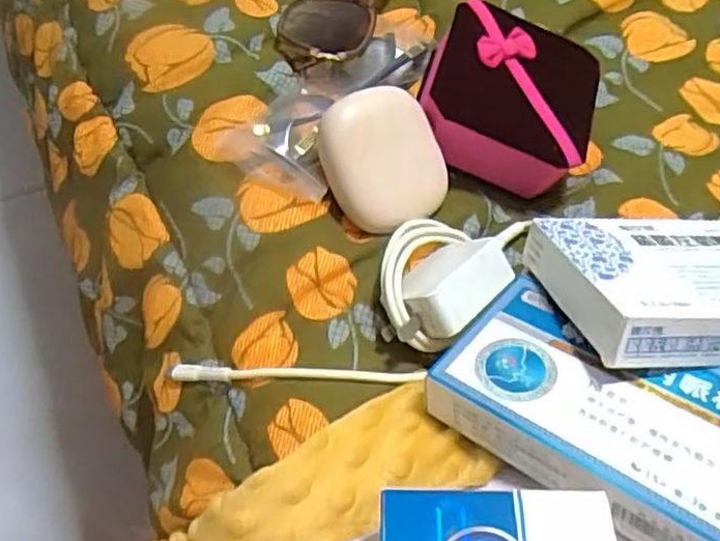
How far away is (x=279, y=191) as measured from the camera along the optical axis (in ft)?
1.20

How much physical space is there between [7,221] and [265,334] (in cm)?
65.8

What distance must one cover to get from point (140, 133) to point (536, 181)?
0.24m

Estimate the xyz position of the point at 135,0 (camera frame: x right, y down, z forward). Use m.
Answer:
(-0.145, -0.175, 0.414)

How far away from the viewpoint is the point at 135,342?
411 mm

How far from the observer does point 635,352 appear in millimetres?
275

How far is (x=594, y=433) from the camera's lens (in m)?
0.27

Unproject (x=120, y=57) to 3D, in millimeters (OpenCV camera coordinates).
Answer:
(-150, -134, 406)

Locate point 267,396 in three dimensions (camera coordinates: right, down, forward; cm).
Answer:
(-4.5, 5.9, 33.2)

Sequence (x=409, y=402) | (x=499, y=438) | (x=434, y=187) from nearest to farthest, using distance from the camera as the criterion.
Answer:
(x=499, y=438) → (x=409, y=402) → (x=434, y=187)

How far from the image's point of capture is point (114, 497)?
77.1 centimetres

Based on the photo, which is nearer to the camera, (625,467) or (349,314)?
(625,467)

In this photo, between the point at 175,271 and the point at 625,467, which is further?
the point at 175,271

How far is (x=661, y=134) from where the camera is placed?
0.41 meters

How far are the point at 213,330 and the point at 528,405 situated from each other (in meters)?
0.16

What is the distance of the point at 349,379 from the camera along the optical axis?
0.33 m

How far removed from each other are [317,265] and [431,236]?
0.07 m

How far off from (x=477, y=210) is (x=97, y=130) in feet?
0.77

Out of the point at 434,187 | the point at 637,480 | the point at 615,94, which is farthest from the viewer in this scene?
the point at 615,94

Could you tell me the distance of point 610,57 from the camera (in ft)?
1.46

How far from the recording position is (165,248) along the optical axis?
372 millimetres

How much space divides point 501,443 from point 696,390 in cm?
8.1

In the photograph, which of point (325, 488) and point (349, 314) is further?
point (349, 314)
